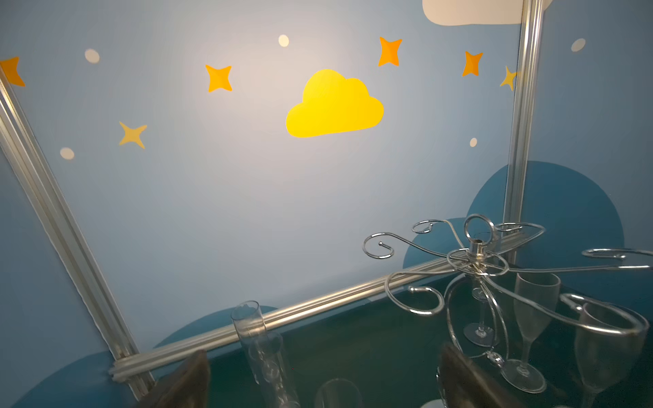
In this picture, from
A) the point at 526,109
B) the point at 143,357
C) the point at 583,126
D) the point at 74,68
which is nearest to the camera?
the point at 74,68

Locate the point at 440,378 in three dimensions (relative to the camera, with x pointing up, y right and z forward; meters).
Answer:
(-0.057, 0.048, 0.092)

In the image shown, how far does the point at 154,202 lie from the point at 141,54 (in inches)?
10.33

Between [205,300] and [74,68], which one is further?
[205,300]

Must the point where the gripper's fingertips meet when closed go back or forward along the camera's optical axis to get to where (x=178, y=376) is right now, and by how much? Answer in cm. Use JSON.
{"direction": "back", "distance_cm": 1.8}

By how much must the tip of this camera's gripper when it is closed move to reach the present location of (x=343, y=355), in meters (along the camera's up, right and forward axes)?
(-0.238, 0.054, 0.458)

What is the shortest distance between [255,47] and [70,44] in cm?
31.3

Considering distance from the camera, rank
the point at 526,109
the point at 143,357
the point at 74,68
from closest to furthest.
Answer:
1. the point at 74,68
2. the point at 143,357
3. the point at 526,109

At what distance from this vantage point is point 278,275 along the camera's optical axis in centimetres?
62.5

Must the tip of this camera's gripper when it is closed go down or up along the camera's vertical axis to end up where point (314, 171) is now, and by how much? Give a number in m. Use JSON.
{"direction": "up", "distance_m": 0.179}

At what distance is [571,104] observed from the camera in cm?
58.9

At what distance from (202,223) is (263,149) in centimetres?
21.5

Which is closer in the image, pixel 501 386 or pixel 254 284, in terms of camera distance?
pixel 501 386

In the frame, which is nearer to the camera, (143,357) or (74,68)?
(74,68)

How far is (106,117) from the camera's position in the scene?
17.34 inches

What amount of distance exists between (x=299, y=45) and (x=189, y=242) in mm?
479

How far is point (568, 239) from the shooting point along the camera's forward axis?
25.57 inches

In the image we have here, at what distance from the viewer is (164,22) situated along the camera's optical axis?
0.424m

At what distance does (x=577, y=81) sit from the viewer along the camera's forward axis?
572 mm

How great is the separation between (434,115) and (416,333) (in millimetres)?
543

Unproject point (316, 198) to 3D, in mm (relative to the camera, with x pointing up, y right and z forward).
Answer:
(69, -15, 595)

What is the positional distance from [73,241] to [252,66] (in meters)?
0.499

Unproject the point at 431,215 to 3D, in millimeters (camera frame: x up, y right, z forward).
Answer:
(34, 341, 711)

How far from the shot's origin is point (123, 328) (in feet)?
1.797

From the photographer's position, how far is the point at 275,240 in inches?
23.48

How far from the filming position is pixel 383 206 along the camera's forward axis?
65.7 cm

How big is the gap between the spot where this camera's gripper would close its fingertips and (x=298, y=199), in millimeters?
506
